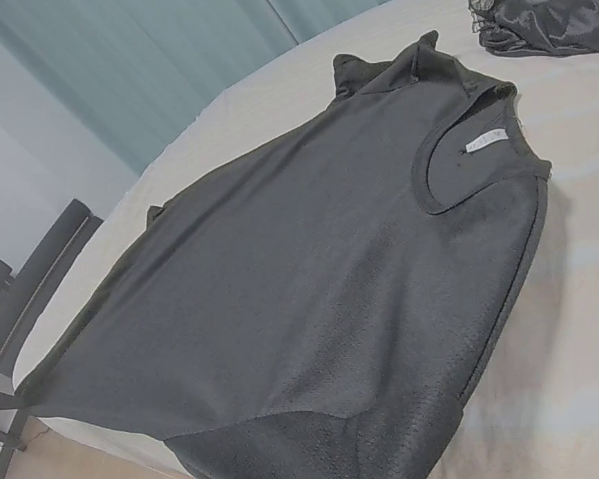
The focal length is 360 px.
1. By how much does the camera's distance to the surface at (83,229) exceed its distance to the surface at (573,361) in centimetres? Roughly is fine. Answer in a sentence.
My estimate is 223 centimetres.
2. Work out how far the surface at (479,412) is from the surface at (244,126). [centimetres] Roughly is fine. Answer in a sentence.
I get 75 centimetres.
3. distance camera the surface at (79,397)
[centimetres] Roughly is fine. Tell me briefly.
Depth: 32 centimetres.
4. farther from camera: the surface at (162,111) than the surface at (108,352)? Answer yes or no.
Yes.
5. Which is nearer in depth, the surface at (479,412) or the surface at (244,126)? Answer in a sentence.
The surface at (479,412) sits closer.
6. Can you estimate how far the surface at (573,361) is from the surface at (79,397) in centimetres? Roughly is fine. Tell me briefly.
Roughly 42 centimetres in a straight line.
